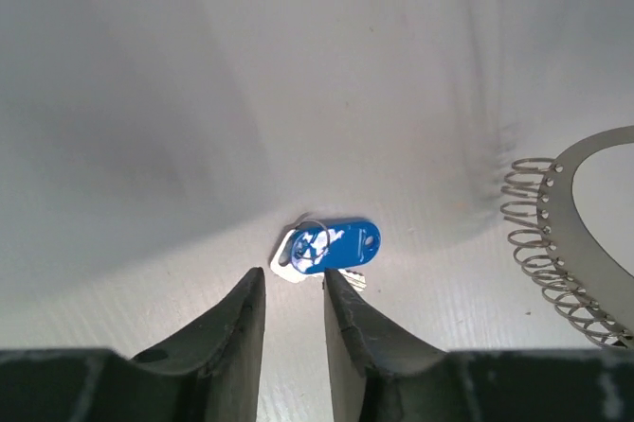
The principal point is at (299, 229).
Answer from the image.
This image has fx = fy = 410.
Find x, y, z, in cm, such that the blue tag is at the fingertip point plus (x, y, z) along the camera axes x forward, y right, z down. [4.6, 2.7, -0.7]
Find x, y, z, in cm, such that the silver coil is at the fingertip point plus (x, y, z) along the camera axes x forward, y right, z down. [2.8, 13.2, 2.2]
